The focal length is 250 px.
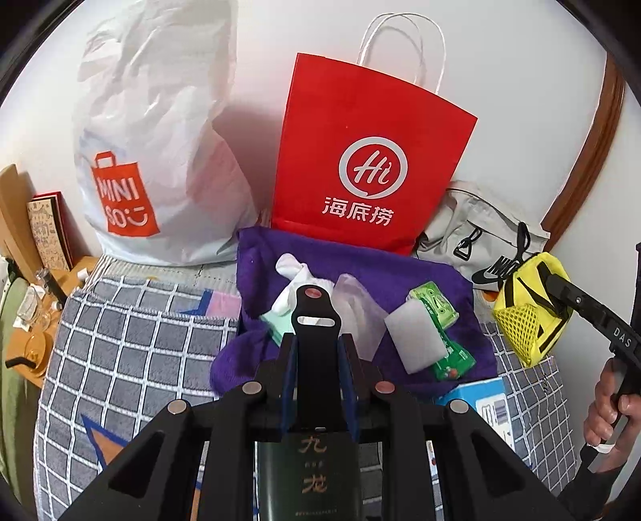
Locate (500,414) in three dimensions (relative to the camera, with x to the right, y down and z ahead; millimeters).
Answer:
(217, 160, 196)

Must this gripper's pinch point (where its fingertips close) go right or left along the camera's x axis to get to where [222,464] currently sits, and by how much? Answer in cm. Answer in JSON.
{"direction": "left", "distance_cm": 2.4}

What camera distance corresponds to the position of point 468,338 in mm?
302

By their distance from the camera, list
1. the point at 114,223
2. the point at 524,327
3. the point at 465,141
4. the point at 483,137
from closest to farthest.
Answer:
the point at 524,327
the point at 114,223
the point at 465,141
the point at 483,137

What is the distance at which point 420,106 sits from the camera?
207 millimetres

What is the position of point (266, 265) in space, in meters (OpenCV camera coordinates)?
(-0.065, -0.017, 0.314)

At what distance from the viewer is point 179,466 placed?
1.78 inches

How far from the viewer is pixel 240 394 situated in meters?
0.075

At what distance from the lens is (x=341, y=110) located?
0.217 metres

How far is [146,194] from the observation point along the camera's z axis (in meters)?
0.182

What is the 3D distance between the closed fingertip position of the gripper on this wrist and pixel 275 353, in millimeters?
139

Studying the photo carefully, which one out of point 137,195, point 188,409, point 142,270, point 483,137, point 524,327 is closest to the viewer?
point 188,409

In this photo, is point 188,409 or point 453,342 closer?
point 188,409

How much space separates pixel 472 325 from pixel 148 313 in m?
0.444

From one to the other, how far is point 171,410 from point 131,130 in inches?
8.37

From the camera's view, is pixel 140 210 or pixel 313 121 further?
pixel 313 121

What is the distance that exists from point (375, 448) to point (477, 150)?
513 mm

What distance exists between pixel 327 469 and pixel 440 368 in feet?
0.692

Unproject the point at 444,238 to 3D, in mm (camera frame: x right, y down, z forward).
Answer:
(217, -68, 375)

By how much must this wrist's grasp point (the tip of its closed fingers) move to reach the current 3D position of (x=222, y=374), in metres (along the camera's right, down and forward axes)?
(-0.085, 0.052, 0.070)

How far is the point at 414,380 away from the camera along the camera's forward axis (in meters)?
0.269

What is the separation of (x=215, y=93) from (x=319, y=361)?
220 mm

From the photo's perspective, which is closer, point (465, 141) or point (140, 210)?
point (140, 210)

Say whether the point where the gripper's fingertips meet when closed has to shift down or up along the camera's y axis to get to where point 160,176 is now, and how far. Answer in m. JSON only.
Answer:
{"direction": "up", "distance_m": 0.125}

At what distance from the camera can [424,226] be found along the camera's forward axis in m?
0.341

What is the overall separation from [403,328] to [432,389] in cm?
8.2

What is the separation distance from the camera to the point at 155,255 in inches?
10.31
